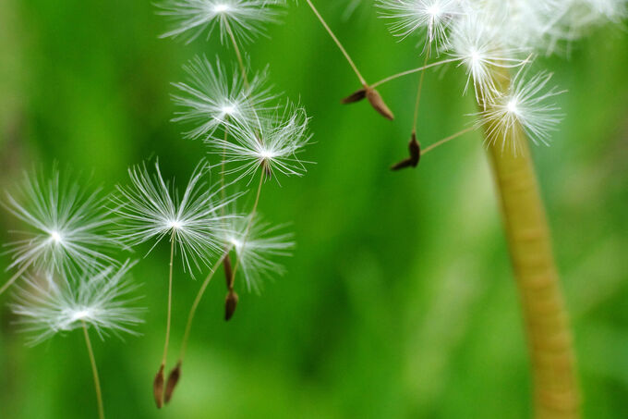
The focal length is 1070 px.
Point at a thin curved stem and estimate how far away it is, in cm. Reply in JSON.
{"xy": [169, 300], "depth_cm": 8.4}
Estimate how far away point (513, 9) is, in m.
0.103
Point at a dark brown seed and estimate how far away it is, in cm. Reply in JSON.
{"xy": [173, 381], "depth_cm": 9.1}
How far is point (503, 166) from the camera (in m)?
0.095
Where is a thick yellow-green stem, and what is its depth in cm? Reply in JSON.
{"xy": [536, 277], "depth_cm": 9.9}
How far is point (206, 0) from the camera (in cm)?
9.9
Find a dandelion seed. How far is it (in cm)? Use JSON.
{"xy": [78, 303], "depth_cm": 9.8}
